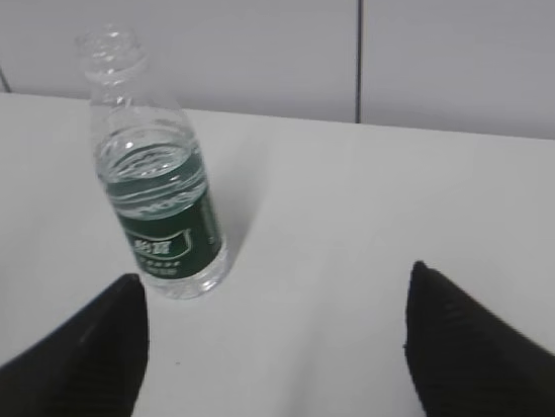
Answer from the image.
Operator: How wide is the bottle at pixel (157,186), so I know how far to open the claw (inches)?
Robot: It measures about 2.2 in.
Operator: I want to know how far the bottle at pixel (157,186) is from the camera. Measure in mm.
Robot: I'd say 267 mm.
